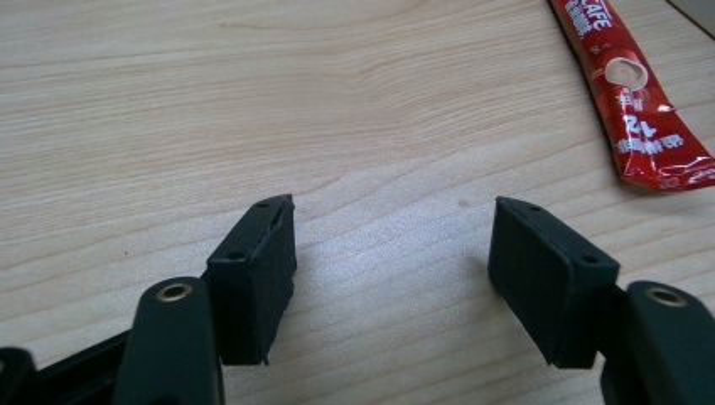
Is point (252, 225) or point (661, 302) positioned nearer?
point (661, 302)

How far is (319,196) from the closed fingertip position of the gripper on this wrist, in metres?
0.03

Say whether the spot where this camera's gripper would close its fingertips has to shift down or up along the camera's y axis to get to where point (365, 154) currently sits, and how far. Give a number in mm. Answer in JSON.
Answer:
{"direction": "up", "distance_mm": 25}

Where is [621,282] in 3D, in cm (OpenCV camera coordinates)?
(7.8, 2.4, 10.8)

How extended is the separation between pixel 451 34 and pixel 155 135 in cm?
13.0

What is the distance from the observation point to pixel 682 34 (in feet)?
0.54

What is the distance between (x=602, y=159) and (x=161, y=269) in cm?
15.2

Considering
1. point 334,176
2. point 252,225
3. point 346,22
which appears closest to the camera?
point 252,225

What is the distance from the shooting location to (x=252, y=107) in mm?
141

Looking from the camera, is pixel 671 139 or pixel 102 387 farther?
pixel 671 139

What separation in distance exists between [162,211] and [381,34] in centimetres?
11.6

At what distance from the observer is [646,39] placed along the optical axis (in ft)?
0.53

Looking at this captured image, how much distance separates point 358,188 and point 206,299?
0.07 metres

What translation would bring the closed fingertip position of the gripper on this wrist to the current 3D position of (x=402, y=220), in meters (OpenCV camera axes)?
(0.005, -0.002, 0.004)

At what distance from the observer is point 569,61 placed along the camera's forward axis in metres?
0.15

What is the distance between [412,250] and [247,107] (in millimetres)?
84

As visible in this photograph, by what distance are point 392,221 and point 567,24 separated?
4.85 inches

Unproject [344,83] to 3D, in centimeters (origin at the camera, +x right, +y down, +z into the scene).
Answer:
(-0.5, -4.8, 14.8)

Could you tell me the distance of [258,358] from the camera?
71 millimetres

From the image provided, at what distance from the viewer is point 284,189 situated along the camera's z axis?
0.12 m

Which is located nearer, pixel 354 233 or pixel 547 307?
pixel 547 307

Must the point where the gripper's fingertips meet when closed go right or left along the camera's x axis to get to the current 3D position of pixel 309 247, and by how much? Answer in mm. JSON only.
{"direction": "left", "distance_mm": 24}

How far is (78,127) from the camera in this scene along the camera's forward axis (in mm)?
136

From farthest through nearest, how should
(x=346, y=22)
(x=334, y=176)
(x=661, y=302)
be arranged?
(x=346, y=22), (x=334, y=176), (x=661, y=302)

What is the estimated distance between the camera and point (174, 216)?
0.12 meters

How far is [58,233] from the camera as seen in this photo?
11.4cm

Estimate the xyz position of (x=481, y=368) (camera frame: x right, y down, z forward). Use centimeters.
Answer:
(3.2, 4.4, 9.6)
